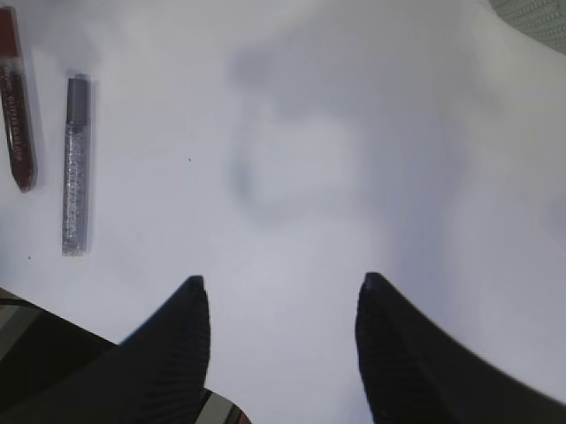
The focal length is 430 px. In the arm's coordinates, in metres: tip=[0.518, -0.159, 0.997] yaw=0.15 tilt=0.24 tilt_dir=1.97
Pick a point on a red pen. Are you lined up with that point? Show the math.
Red pen: at (12, 87)
Going straight down, the gripper lands at: (291, 175)
Error right in the image ≈ -0.197 m
Error up in the image ≈ 0.062 m
Image right, in the arm's axes = (cos(yaw), sin(yaw)) = (cos(0.15), sin(0.15)) = (0.989, 0.149)
Image up, in the arm's axes = (-sin(yaw), cos(yaw)) = (-0.149, 0.989)
Move = error right * image right + error up * image up = -0.197 * (0.989, 0.149) + 0.062 * (-0.149, 0.989) = (-0.204, 0.032) m
Goal = tip + move = (0.518, -0.159) + (-0.204, 0.032) = (0.314, -0.127) m
Length of the move = sqrt((-0.204)^2 + 0.032^2) = 0.206 m
Lined up (within 0.02 m)? 0.206 >= 0.02, so no
